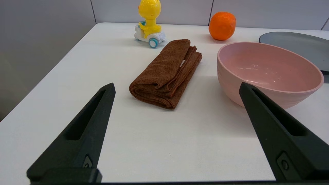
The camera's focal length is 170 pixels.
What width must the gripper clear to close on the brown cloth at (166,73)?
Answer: approximately 0.088 meters
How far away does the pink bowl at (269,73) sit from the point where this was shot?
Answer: approximately 0.311 meters
